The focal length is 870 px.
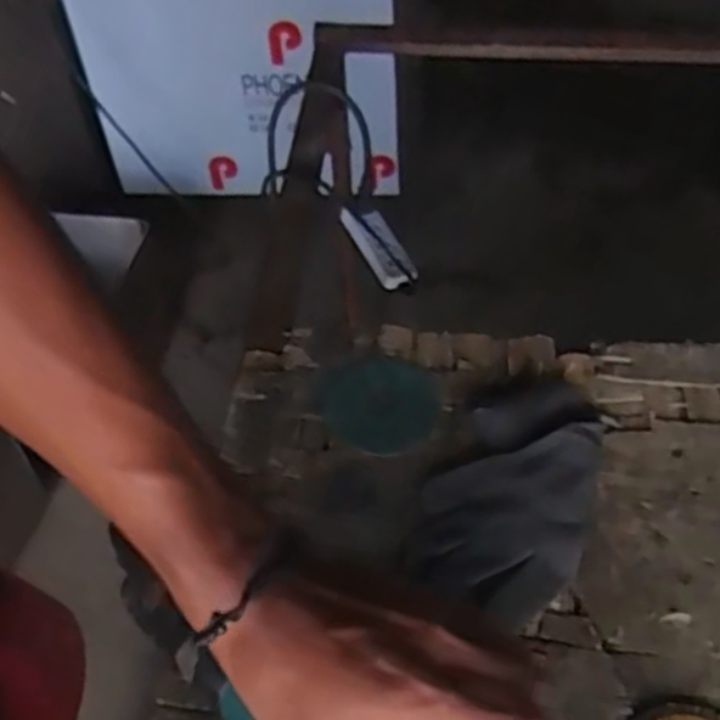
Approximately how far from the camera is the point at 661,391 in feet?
2.186

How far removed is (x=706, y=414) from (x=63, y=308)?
483mm

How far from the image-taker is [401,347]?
2.301 ft

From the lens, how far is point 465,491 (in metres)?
0.600

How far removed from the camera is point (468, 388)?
26.33 inches

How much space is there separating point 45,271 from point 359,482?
32.3 centimetres

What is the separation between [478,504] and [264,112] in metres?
1.479

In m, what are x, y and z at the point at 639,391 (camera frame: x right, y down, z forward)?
(0.217, 0.026, 0.669)

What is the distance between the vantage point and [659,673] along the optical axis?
1.706 feet

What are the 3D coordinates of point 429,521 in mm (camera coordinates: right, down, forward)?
(49, 112, 588)

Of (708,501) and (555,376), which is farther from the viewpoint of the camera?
(555,376)

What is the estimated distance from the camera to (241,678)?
35.7cm

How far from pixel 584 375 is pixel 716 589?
0.195 meters

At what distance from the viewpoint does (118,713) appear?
1.297 meters

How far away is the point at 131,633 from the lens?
54.80 inches

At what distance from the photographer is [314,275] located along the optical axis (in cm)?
201.3

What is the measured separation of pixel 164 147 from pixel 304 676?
71.16 inches

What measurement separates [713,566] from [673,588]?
0.034 metres

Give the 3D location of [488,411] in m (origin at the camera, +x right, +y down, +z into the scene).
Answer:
(0.096, 0.041, 0.643)
